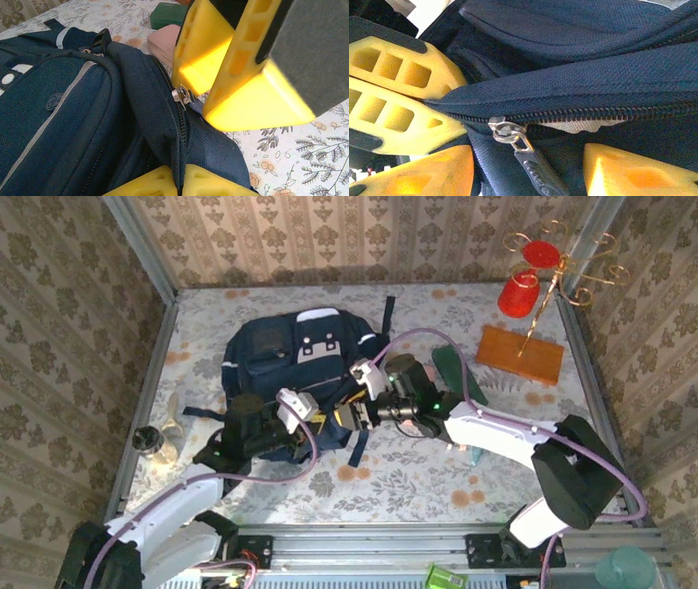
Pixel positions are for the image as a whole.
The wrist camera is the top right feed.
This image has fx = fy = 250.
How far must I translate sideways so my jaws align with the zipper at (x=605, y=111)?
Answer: Right 0.9 inches.
